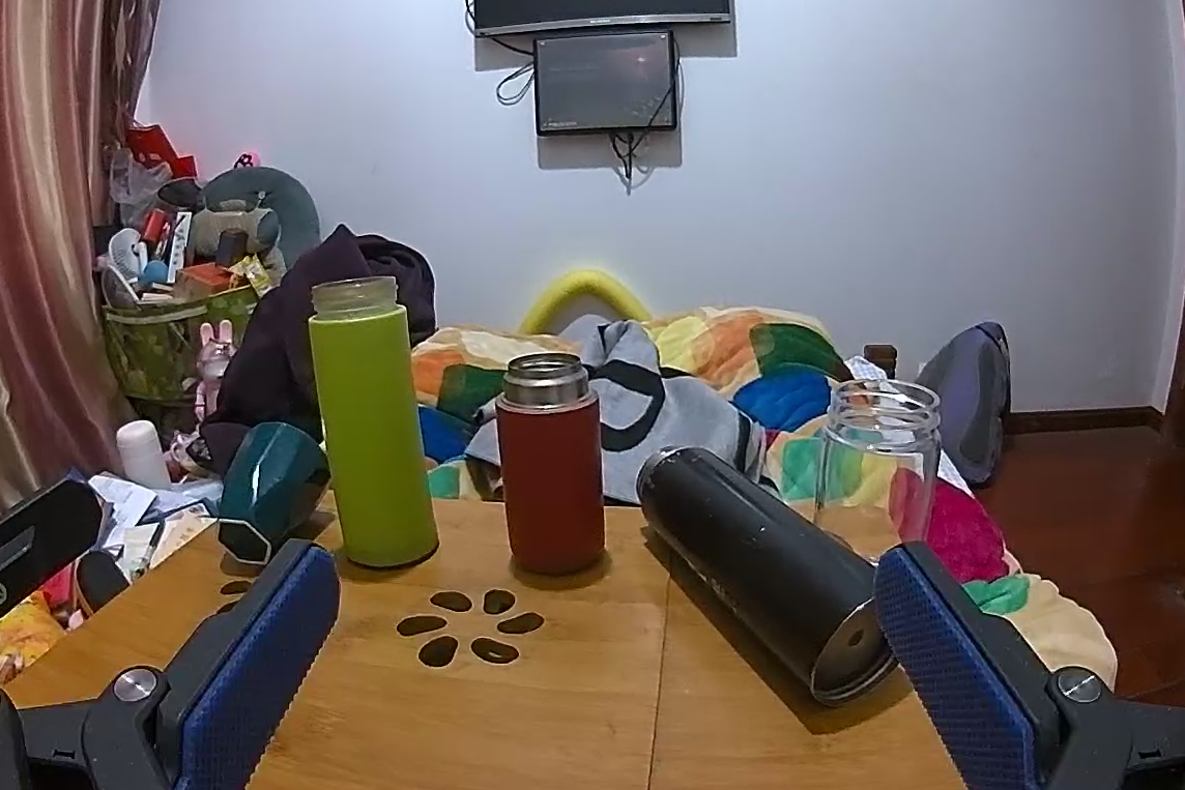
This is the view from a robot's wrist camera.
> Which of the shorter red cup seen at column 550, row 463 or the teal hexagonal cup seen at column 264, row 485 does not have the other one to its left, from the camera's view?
the teal hexagonal cup
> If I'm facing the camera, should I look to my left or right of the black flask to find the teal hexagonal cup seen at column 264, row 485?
right
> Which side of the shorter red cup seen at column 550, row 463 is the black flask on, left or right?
right
